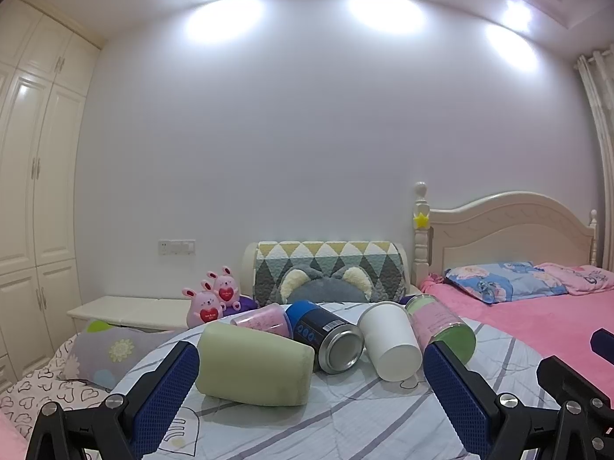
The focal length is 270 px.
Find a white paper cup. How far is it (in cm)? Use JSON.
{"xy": [389, 342], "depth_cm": 27.4}
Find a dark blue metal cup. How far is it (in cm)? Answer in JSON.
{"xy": [326, 338], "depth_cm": 29.3}
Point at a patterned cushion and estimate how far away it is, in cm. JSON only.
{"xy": [330, 269], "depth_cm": 116.2}
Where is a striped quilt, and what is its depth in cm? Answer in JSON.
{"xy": [315, 450], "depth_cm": 17.6}
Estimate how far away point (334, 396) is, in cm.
25.4
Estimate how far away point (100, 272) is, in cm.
143.3
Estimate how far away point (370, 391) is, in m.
0.260
